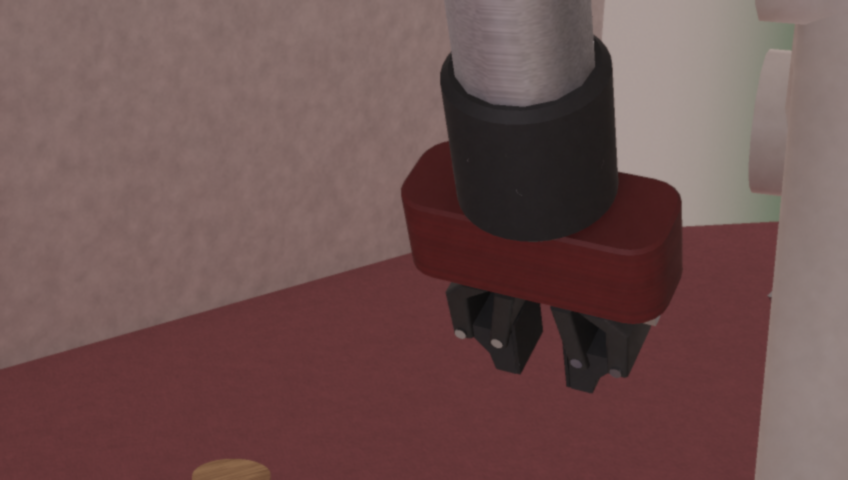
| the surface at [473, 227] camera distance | 499 millimetres |
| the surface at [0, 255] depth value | 3871 millimetres |
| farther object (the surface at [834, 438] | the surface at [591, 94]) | the surface at [834, 438] |
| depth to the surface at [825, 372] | 744 millimetres |
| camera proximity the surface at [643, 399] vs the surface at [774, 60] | the surface at [774, 60] |
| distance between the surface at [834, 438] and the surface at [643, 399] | 3214 millimetres |
